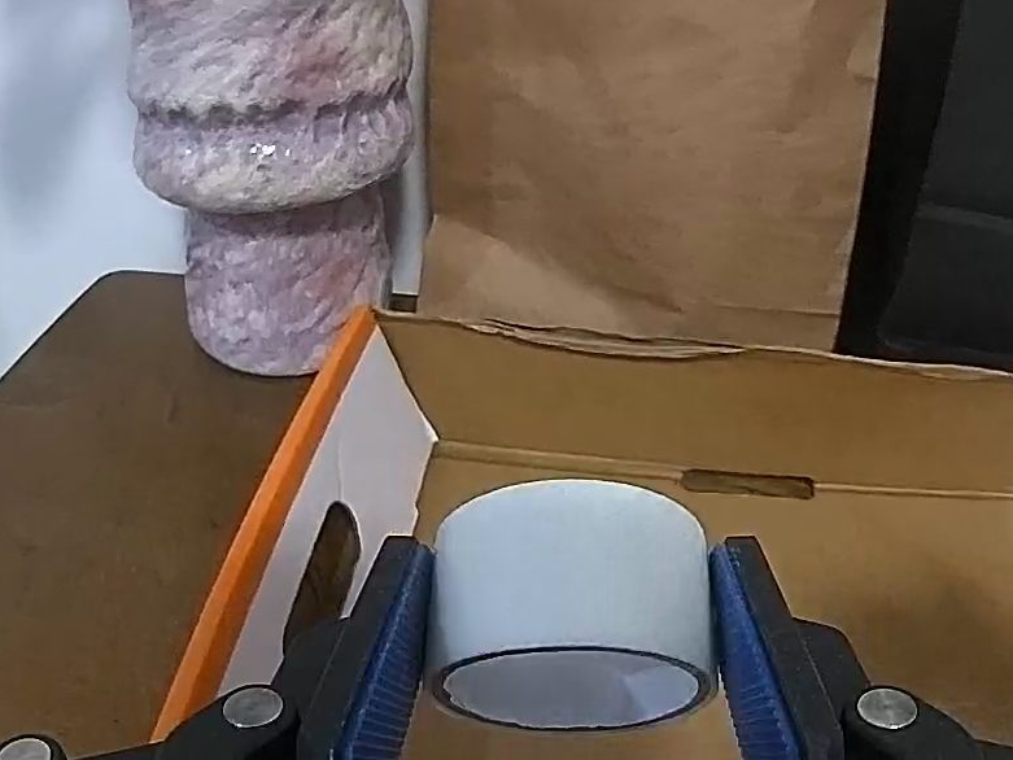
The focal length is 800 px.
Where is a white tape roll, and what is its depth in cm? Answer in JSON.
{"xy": [570, 605], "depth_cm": 9.6}
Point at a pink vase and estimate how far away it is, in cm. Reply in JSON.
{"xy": [274, 48], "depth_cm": 27.2}
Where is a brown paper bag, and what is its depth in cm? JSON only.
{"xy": [655, 1], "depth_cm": 31.2}
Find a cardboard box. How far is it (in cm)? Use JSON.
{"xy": [987, 518], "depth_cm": 32.2}
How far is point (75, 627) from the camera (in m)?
0.235
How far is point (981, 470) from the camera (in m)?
0.325
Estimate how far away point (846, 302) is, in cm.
36.3
